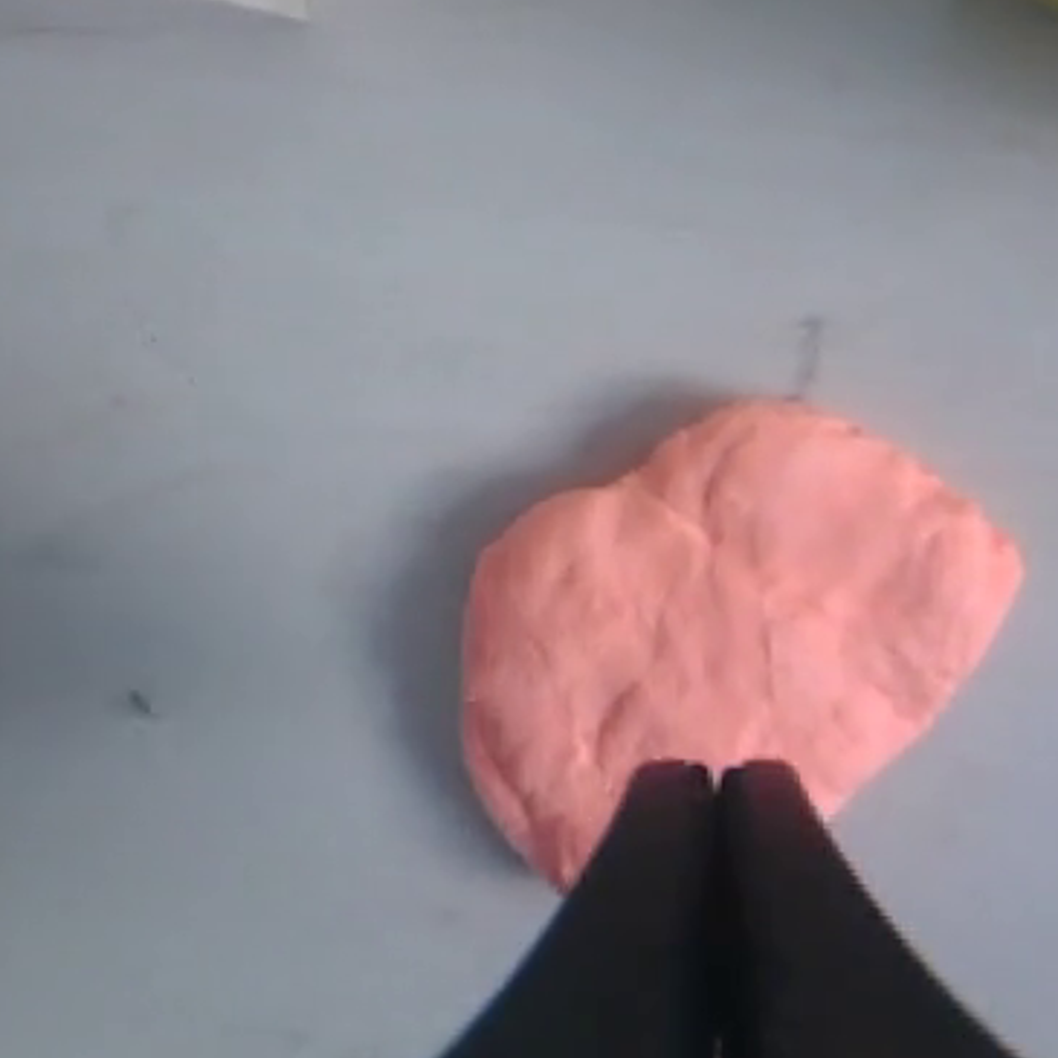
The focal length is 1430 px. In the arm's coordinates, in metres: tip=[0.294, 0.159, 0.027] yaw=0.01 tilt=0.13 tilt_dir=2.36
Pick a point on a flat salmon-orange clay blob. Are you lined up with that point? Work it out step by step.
Flat salmon-orange clay blob: pixel (755, 604)
Spot straight below the gripper: (741, 706)
Offset right in the image ≈ 0.001 m
Offset up in the image ≈ 0.011 m
Image right, in the arm's axes = (cos(yaw), sin(yaw)) = (cos(0.01), sin(0.01)) = (1.000, 0.010)
Image up, in the arm's axes = (-sin(yaw), cos(yaw)) = (-0.010, 1.000)
Move = offset right · image right + offset up · image up = 0.001 · (1.000, 0.010) + 0.011 · (-0.010, 1.000) = (0.001, 0.011) m
Target = tip + move = (0.294, 0.159) + (0.001, 0.011) = (0.295, 0.170) m
Length of the move = √(0.001² + 0.011²) = 0.011 m
Lined up (within 0.02 m)? 0.011 < 0.02, so yes
